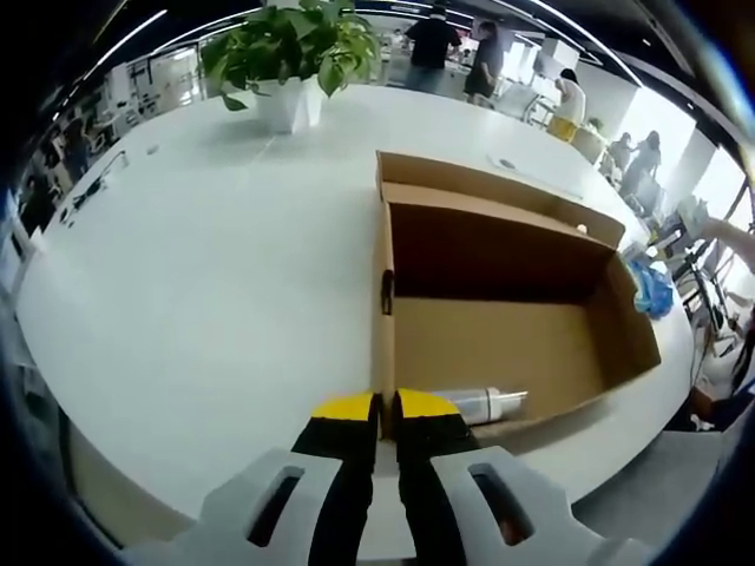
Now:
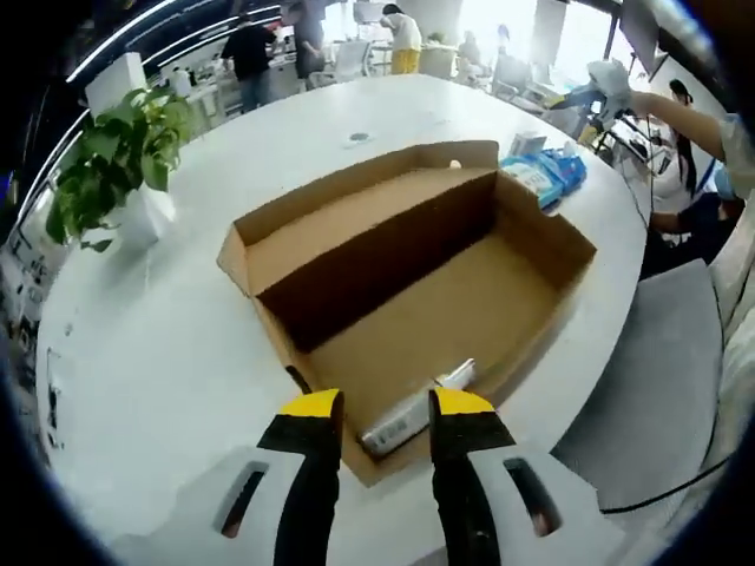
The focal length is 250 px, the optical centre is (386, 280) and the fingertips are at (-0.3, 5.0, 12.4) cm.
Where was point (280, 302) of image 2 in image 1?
[398, 229]
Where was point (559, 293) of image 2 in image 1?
[606, 387]
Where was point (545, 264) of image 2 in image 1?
[607, 358]
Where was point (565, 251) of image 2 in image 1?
[633, 351]
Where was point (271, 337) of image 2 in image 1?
[383, 244]
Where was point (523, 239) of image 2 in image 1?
[601, 326]
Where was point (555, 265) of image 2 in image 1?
[615, 362]
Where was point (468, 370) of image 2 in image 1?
[516, 400]
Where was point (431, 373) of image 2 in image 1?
[487, 382]
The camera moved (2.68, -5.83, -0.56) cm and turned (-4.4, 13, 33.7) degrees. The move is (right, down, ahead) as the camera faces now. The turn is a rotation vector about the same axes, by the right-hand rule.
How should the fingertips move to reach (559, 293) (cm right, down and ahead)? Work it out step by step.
Same point in image 1: (606, 387)
Lens distortion: too large to triangulate
Depth by eye ~ 24.9 cm
Right of the camera ~ 21.0 cm
Down from the camera ~ 1.5 cm
Offset = (right, down, depth) - fingertips = (21.0, 1.5, 24.9) - (-0.3, 5.0, 12.4) = (21.3, -3.5, 12.5) cm
Between the fingers? no
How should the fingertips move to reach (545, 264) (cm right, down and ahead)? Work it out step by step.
Same point in image 1: (607, 358)
Lens distortion: too large to triangulate
Depth by eye ~ 26.5 cm
Right of the camera ~ 19.8 cm
Down from the camera ~ -2.0 cm
Offset = (right, down, depth) - fingertips = (19.8, -2.0, 26.5) - (-0.3, 5.0, 12.4) = (20.1, -7.0, 14.1) cm
Between the fingers? no
